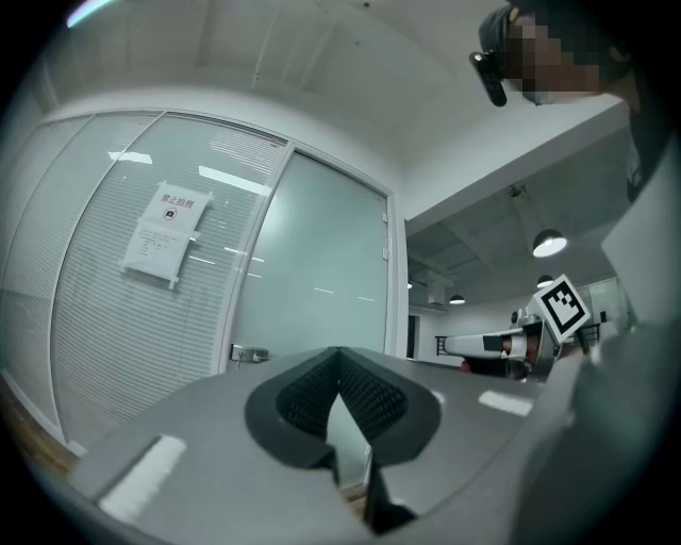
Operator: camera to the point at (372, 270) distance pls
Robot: about 101.6 centimetres
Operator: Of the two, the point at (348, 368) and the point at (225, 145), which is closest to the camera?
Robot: the point at (348, 368)
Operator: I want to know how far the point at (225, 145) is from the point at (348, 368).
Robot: about 124.4 centimetres
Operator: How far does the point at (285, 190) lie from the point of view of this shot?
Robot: about 85.6 centimetres
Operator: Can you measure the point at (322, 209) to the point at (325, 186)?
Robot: about 19.4 centimetres
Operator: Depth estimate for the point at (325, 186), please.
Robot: about 100.3 centimetres
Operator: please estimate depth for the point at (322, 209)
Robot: about 94.7 centimetres
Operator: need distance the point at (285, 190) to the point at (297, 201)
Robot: about 10.2 centimetres
